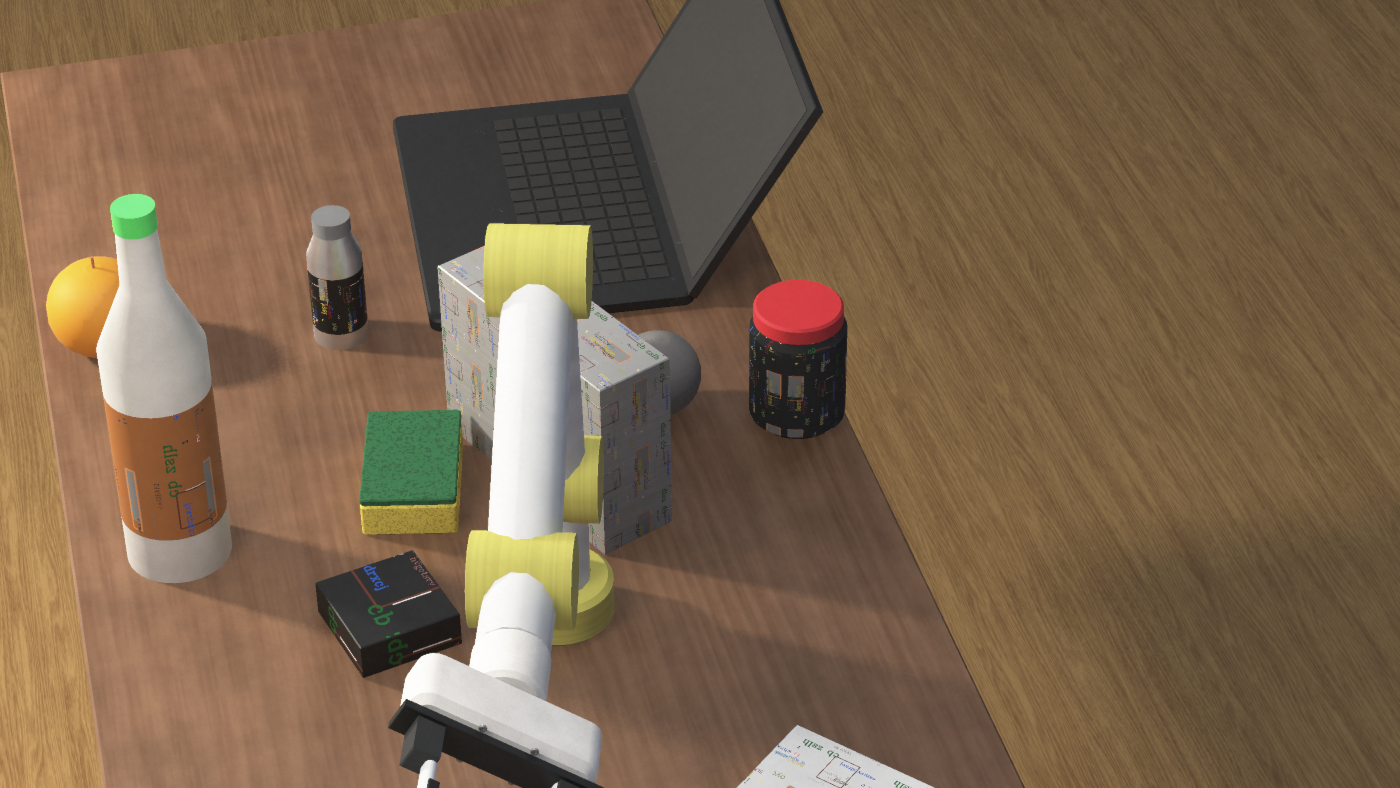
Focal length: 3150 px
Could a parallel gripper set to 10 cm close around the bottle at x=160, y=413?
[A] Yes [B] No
[A]
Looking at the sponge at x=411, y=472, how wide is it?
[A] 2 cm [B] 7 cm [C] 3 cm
[B]
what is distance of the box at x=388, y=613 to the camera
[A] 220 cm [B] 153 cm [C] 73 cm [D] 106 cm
[A]
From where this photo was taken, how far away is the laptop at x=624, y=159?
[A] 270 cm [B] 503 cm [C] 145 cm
[A]
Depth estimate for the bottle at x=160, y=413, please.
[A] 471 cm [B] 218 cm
[B]
